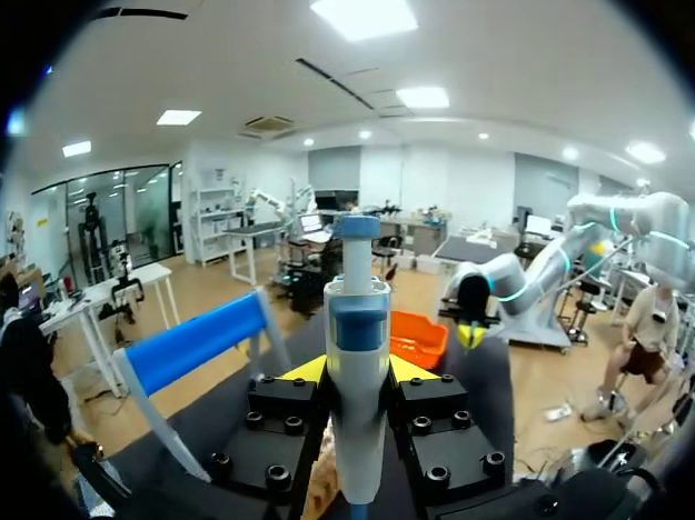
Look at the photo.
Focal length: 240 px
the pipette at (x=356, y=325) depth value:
9.0 centimetres.
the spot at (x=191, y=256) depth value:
412.7 centimetres.
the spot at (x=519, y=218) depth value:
403.8 centimetres.
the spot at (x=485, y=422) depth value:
36.1 centimetres.
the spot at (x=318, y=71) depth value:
193.2 centimetres.
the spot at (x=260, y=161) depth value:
501.3 centimetres.
